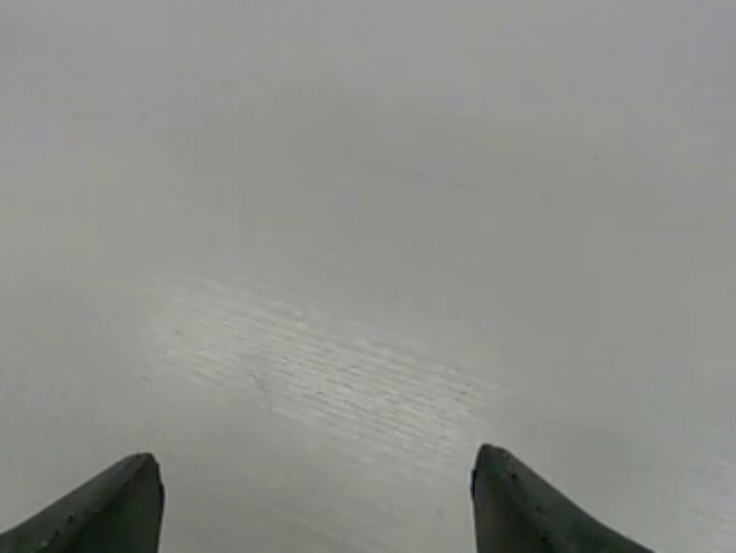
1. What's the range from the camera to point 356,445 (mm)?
The depth is 277 mm.
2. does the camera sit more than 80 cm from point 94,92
No.
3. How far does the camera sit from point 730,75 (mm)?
It's about 287 mm away.
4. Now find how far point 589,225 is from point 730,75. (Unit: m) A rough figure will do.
Approximately 0.07 m.
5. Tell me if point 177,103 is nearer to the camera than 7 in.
No.
